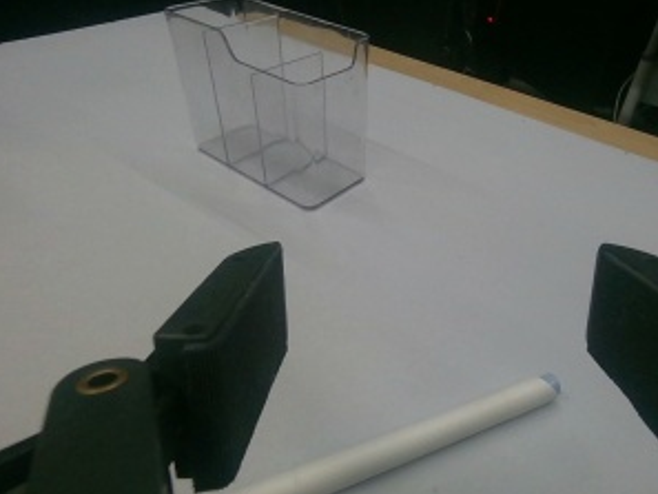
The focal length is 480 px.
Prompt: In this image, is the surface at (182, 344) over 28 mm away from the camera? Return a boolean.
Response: True

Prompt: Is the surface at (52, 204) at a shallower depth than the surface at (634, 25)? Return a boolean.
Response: True

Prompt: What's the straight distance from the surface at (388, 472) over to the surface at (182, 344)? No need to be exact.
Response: Close to 146 mm.

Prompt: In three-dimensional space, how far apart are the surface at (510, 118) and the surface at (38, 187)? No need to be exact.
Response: I'd say 380 mm.

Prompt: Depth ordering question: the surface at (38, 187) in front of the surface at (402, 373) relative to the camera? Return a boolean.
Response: False

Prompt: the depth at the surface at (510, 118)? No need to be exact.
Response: 431 mm or so.

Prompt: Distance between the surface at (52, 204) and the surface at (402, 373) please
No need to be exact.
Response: Best guess: 250 mm.

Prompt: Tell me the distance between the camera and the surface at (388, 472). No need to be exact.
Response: 186 mm or so.

